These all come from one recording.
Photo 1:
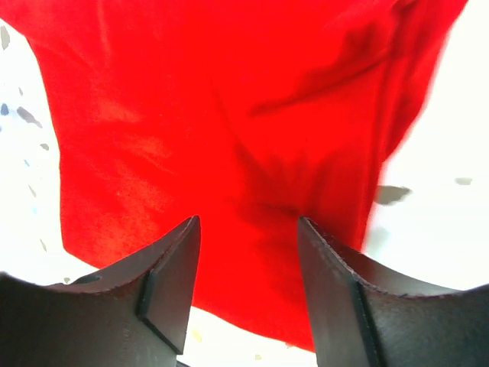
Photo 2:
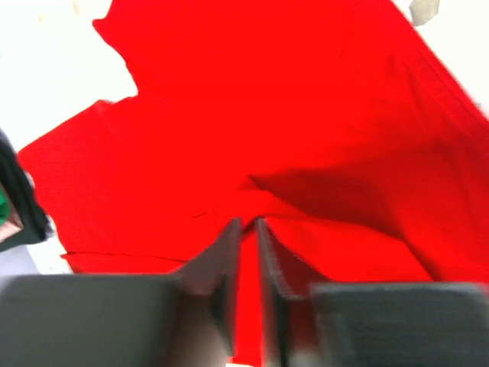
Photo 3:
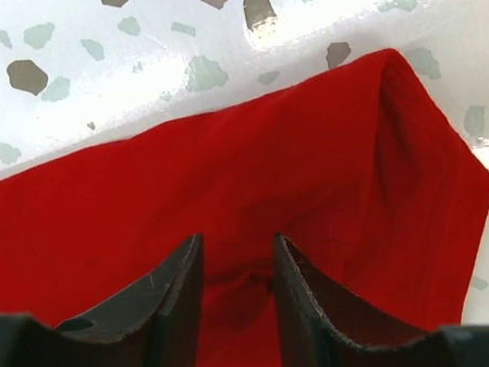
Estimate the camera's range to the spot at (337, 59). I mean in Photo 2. The depth is 0.167 metres.
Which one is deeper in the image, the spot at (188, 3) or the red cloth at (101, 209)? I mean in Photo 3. The more distant is the red cloth at (101, 209).
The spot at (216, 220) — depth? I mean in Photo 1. Its depth is about 0.186 metres.
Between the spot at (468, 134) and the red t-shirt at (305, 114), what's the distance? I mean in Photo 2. I get 0.087 metres.
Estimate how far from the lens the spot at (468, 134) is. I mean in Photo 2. Its depth is about 0.148 metres.
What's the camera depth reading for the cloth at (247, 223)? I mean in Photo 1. Maybe 0.178 metres.
